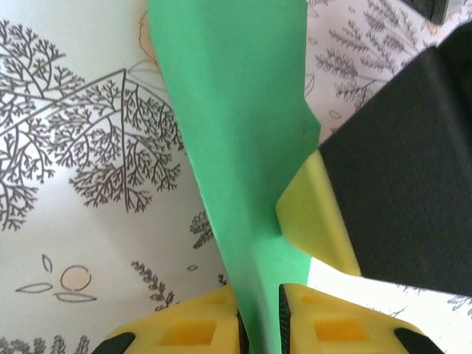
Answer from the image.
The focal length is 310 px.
<question>Is the green paper @ (x=228, y=46) on the left or right of the gripper as seen in the photo?</question>
<answer>left</answer>
<question>The green paper @ (x=228, y=46): how far in front of the fingers, along the direction the hand points, in millimetres? A rough figure will do.</question>
<answer>roughly 63mm</answer>
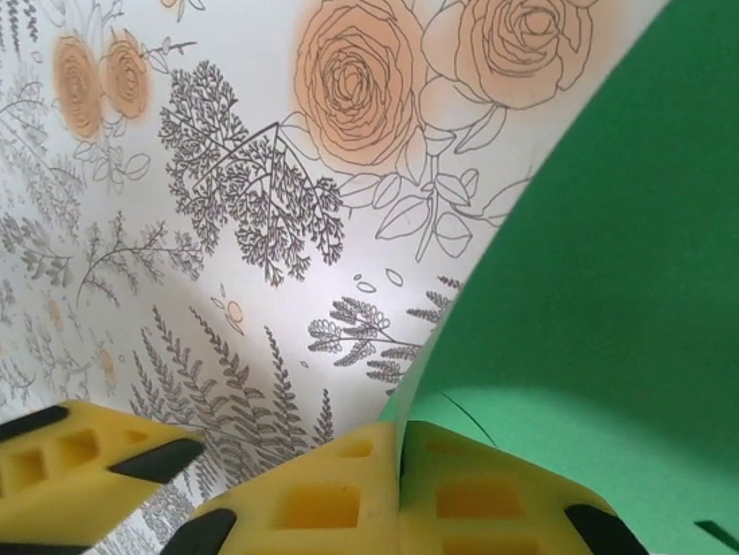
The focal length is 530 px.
<question>Is the green paper @ (x=628, y=342) on the left or right of the gripper as seen in the photo?</question>
<answer>right</answer>
<question>The green paper @ (x=628, y=342): how far in front of the fingers, along the direction the hand points, in millimetres? A rough figure will do.</question>
<answer>roughly 9mm</answer>
